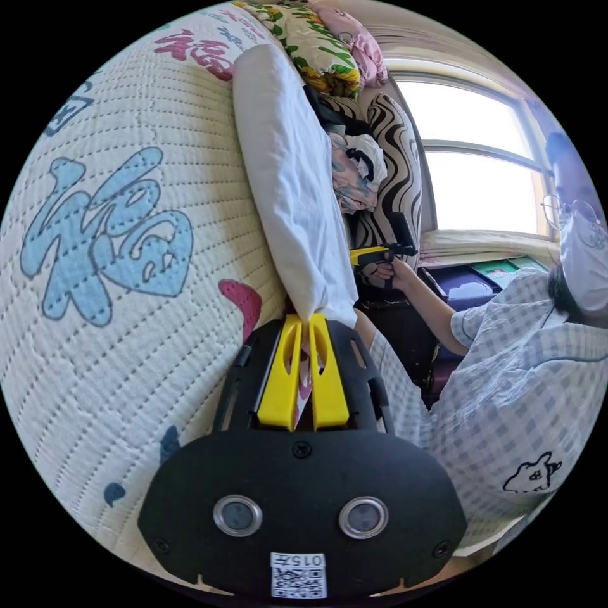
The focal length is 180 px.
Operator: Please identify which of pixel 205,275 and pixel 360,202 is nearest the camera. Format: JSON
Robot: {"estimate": "pixel 205,275"}
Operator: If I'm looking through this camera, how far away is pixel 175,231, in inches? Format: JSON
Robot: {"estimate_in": 2.6}
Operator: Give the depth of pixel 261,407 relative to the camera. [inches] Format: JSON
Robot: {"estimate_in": 2.5}
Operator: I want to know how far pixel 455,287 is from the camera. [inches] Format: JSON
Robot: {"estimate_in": 28.0}
